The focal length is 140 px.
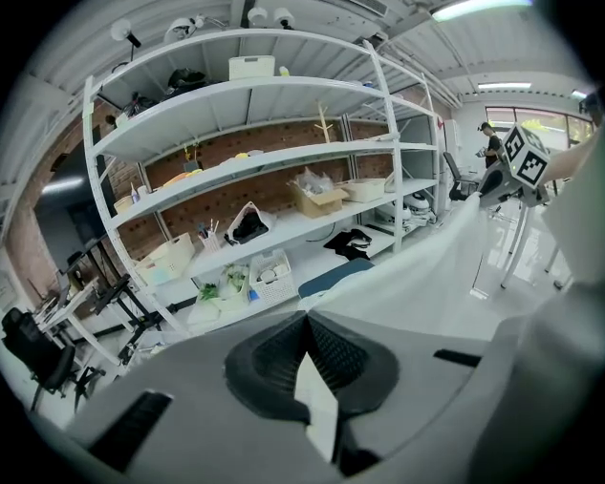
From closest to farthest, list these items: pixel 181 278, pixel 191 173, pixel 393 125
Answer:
pixel 191 173 → pixel 181 278 → pixel 393 125

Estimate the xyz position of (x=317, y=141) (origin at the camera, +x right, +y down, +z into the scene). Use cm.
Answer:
(15.2, -101.4, 127.4)

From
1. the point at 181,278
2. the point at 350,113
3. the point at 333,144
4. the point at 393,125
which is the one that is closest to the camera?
the point at 181,278

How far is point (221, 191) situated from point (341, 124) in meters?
1.361

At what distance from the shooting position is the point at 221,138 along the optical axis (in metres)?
0.952

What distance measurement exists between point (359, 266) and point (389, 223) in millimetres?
1085

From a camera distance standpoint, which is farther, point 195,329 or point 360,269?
point 195,329

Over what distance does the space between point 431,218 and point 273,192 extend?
1.901 m

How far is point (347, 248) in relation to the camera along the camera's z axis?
1.193 meters

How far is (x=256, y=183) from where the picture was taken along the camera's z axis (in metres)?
1.204

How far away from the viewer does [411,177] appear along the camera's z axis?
1.637 m

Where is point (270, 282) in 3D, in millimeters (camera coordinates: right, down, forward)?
(-182, 232, 804)

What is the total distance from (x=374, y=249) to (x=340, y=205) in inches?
21.29

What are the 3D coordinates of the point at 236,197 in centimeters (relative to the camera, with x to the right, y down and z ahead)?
(-58.1, -39.6, 117.5)

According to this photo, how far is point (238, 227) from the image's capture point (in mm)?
825

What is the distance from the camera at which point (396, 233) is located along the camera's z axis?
1216mm

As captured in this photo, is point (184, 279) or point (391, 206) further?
point (391, 206)

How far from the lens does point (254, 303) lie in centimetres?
89.6

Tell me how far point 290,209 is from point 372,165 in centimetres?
126.9

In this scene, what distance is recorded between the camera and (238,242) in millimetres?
756

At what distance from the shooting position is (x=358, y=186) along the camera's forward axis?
0.925 meters

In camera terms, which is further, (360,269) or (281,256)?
(281,256)

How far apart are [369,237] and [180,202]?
5.528ft
